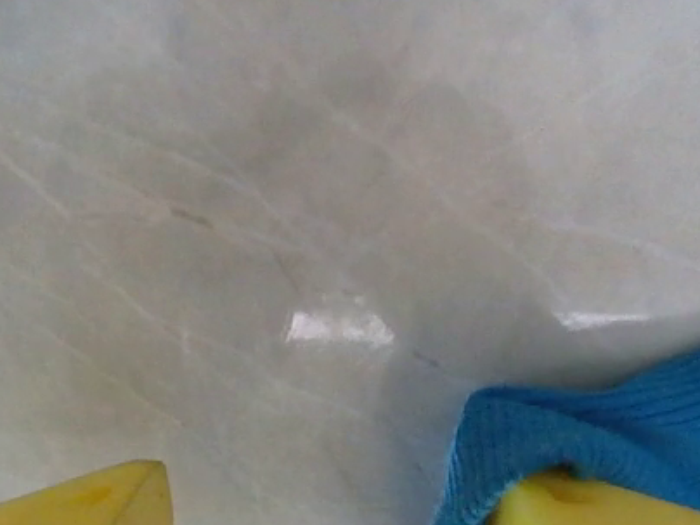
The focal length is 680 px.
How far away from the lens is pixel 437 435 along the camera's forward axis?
0.349ft

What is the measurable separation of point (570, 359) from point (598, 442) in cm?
1.2

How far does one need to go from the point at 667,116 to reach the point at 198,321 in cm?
6.6

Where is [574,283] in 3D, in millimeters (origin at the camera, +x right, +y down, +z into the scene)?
(31, 3, 96)

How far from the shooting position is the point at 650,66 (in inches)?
3.23

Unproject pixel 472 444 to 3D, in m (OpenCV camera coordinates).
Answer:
(0.017, 0.025, 0.095)

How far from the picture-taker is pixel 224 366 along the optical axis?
0.097 m

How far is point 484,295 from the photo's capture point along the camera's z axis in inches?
3.74

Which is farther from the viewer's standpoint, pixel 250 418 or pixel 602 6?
pixel 250 418

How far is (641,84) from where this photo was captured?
0.083 meters

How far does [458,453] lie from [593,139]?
0.151ft

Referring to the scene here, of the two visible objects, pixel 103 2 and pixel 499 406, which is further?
pixel 499 406

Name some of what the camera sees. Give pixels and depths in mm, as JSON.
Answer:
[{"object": "blue cloth", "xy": [680, 411], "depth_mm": 105}]

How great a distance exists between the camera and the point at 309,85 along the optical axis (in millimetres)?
79

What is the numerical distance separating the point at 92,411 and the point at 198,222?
0.113ft

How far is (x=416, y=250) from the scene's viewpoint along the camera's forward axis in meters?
0.091

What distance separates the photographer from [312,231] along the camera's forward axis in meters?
0.088
